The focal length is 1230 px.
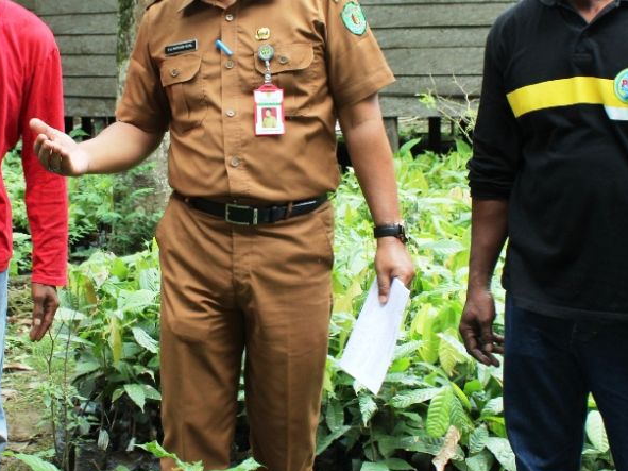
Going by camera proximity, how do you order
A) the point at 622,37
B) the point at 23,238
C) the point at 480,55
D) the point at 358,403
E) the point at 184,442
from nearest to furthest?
1. the point at 622,37
2. the point at 184,442
3. the point at 358,403
4. the point at 23,238
5. the point at 480,55

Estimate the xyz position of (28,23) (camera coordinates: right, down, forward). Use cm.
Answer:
(-85, -63, 362)

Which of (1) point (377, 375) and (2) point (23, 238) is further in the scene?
(2) point (23, 238)

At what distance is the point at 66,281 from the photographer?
3822 mm

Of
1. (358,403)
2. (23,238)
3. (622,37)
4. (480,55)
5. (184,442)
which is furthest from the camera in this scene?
(480,55)

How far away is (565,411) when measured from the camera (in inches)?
125

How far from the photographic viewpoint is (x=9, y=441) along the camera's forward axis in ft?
17.0

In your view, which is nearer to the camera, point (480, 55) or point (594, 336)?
point (594, 336)

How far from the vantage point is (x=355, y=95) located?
11.0 feet

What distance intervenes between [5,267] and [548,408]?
1633mm

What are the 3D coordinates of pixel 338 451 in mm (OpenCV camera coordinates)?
(84, 751, 4298)

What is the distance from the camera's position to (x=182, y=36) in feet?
11.1

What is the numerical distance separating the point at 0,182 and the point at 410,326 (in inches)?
69.9

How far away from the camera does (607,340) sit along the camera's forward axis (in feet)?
9.92

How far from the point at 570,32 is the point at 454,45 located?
814cm

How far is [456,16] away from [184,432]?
319 inches

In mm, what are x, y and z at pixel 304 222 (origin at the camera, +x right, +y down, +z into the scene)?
(-27, -35, 3361)

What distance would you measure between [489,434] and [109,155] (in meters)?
1.56

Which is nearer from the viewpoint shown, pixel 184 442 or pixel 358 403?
pixel 184 442

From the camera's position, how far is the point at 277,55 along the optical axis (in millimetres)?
3301

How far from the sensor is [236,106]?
10.8ft

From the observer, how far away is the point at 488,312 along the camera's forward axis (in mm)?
3305

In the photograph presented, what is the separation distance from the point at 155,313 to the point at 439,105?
6.13 m
